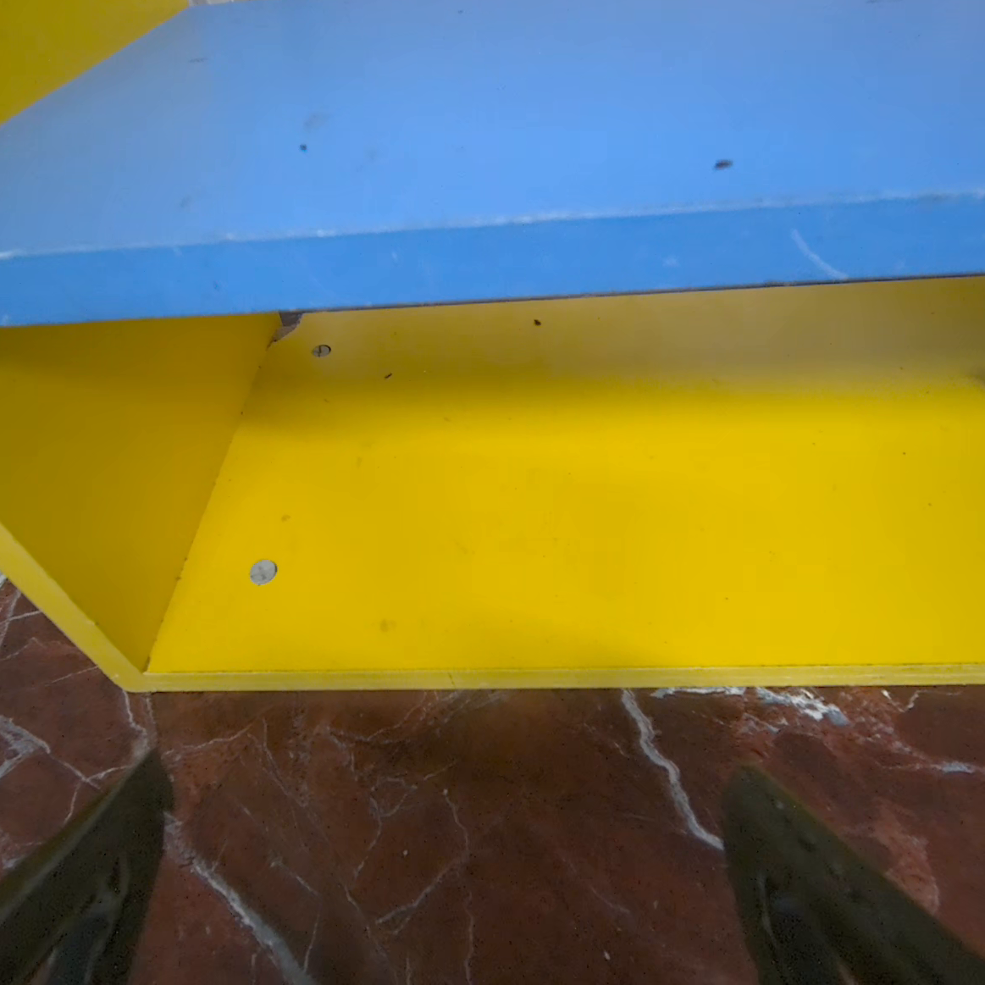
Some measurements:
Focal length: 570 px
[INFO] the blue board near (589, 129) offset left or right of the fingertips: right 3 centimeters
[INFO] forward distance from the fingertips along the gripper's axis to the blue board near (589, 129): 6 centimeters
